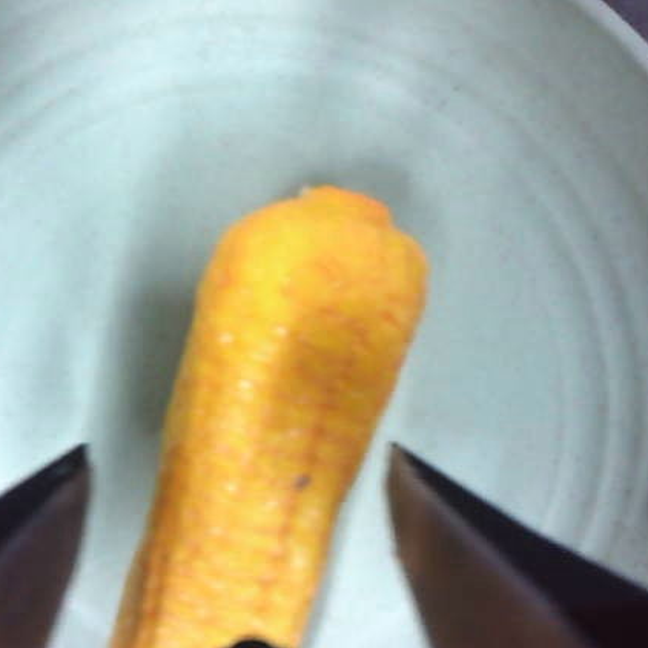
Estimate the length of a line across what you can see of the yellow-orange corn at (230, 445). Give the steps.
Physical span: about 3.3 cm
Opposite edges: (166, 422), (346, 487)
Span in the image = sqrt((346 - 166)^2 + (487 - 422)^2) = 191 px
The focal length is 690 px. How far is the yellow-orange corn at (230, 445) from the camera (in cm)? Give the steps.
Distance from the camera = focal length * physical span / span in the image = 690 * 3.3 / 191 = 11.9 cm
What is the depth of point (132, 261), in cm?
14.8
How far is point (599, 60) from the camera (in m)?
0.126
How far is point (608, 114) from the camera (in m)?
0.130
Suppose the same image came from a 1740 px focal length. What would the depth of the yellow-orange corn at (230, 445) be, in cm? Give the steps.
Distance from the camera = focal length * physical span / span in the image = 1740 * 3.3 / 191 = 30.1 cm
